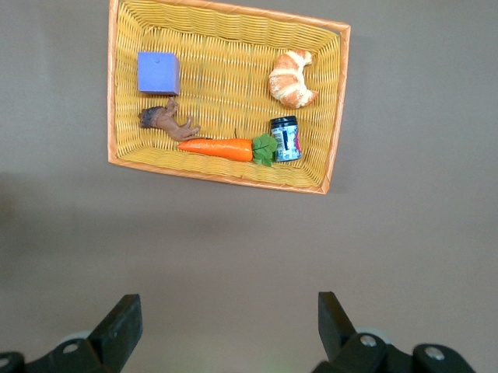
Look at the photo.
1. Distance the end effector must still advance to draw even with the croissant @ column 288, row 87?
Looks like 38.3 centimetres.
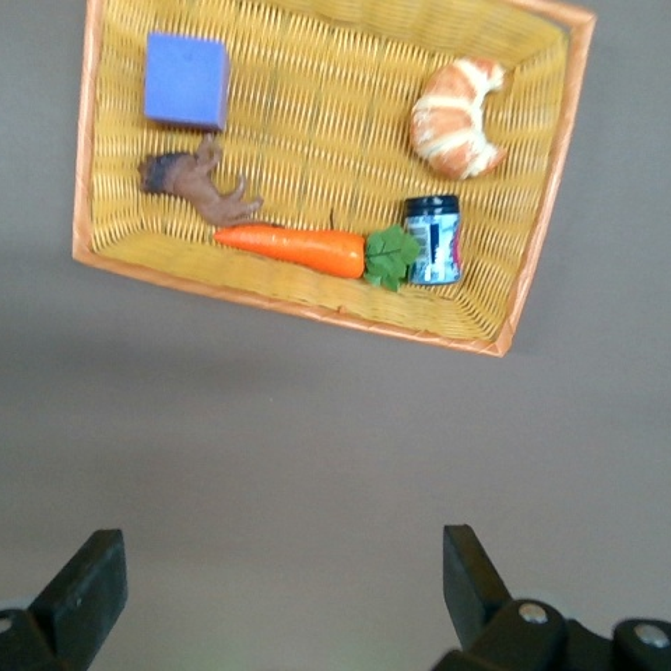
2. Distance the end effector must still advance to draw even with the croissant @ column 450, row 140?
Looks like 32.0 centimetres.
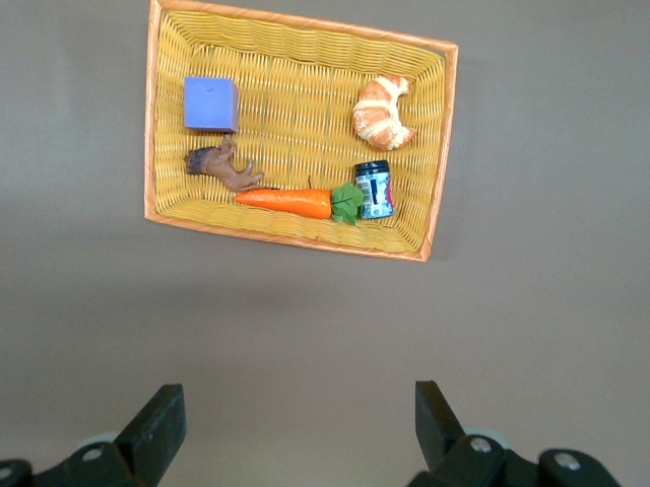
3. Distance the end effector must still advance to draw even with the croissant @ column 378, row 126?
Looks like 39.0 centimetres.
